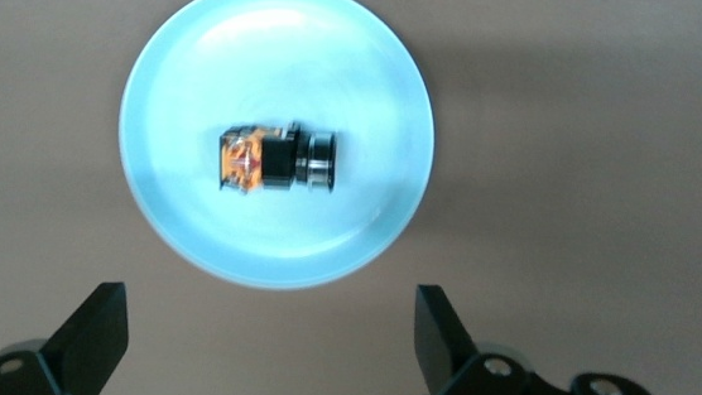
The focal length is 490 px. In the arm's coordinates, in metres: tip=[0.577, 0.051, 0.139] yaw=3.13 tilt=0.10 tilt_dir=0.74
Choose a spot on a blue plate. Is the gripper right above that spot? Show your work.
Blue plate: at (265, 52)
Spot straight below the gripper: (302, 190)
Error right in the picture ≈ -0.020 m
Error up in the picture ≈ 0.085 m
Picture right, in the arm's axes = (cos(yaw), sin(yaw)) = (cos(3.13), sin(3.13)) = (-1.000, 0.012)
Picture up, in the arm's axes = (-sin(yaw), cos(yaw)) = (-0.012, -1.000)
Move = error right × picture right + error up × picture up = -0.020 × (-1.000, 0.012) + 0.085 × (-0.012, -1.000) = (0.019, -0.085) m
Goal = tip + move = (0.577, 0.051) + (0.019, -0.085) = (0.596, -0.034) m
Length of the move = √(0.019² + (-0.085)²) = 0.087 m
Lined up (within 0.02 m)? 0.087 ≥ 0.02, so no
